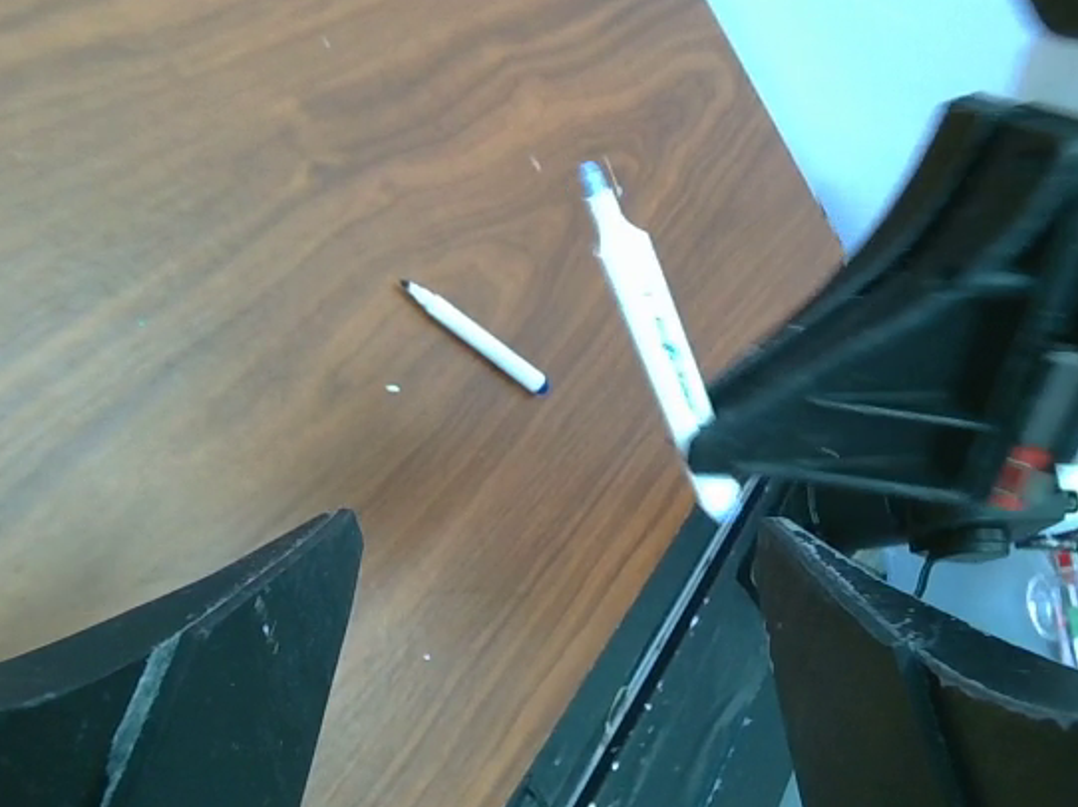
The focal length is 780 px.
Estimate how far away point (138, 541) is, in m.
0.250
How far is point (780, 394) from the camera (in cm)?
20.3
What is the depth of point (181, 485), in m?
0.263
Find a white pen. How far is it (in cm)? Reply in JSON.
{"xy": [440, 311], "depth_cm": 34.8}
